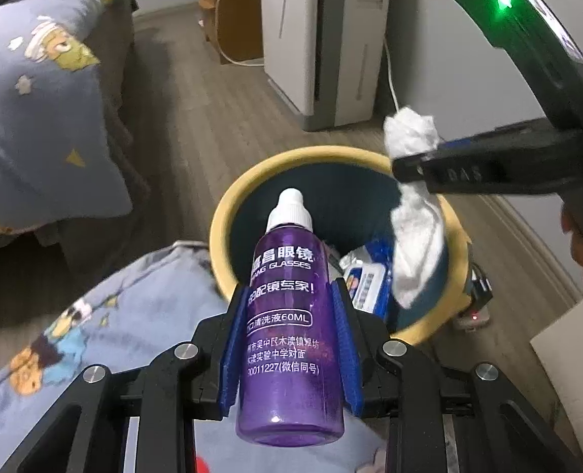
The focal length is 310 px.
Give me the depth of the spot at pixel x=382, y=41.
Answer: The spot at pixel x=382, y=41 sits about 69.5 centimeters away.
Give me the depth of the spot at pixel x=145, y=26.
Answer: The spot at pixel x=145, y=26 sits about 188.3 centimeters away.
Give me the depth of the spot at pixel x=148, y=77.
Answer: The spot at pixel x=148, y=77 sits about 115.4 centimeters away.
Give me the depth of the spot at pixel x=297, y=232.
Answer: The spot at pixel x=297, y=232 sits about 12.9 centimeters away.
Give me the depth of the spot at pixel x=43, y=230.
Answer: The spot at pixel x=43, y=230 sits about 41.5 centimeters away.
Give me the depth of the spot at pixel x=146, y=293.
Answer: The spot at pixel x=146, y=293 sits about 27.9 centimeters away.
